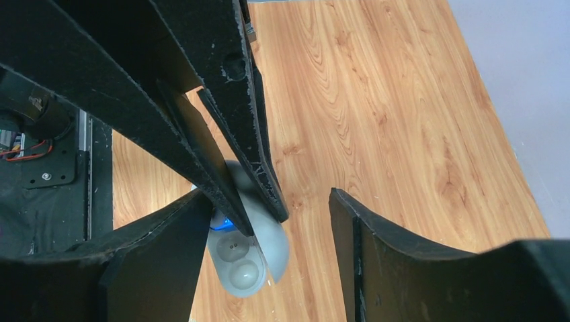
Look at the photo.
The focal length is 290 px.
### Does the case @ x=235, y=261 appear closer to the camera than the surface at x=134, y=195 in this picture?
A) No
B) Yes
B)

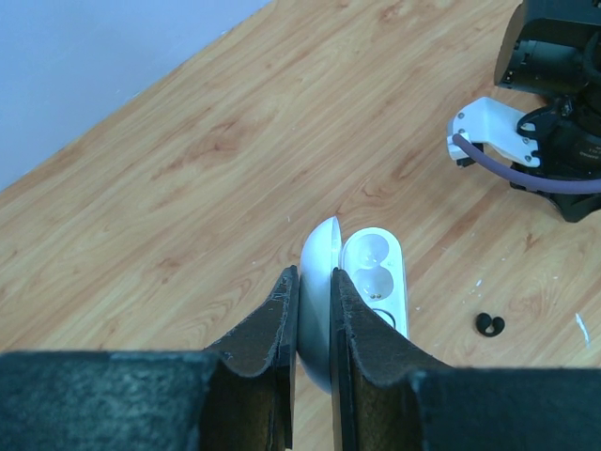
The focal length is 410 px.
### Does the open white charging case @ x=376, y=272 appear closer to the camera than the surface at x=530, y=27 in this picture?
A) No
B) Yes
B)

